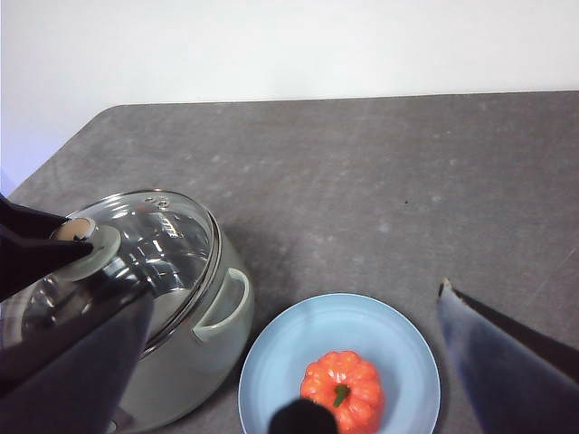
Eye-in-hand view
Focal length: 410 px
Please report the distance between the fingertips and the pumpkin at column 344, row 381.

It measures 27.3 cm.

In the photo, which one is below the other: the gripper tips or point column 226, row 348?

Point column 226, row 348 appears below the gripper tips in the photo.

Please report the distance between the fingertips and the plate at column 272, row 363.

It measures 34.8 cm.

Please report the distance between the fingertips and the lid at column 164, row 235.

It measures 41.1 cm.

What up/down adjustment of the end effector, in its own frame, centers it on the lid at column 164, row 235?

The TCP, moving up or down in the gripper's frame to center on the lid at column 164, row 235, needs to go 13.5 cm down.

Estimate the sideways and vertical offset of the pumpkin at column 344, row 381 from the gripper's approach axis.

Go 4.4 cm right and 20.3 cm down.

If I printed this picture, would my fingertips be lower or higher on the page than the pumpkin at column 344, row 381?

In the picture, the fingertips appear higher than the pumpkin at column 344, row 381.

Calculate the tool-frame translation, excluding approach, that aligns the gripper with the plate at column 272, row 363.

Move the gripper 2.6 cm left and 24.4 cm down.

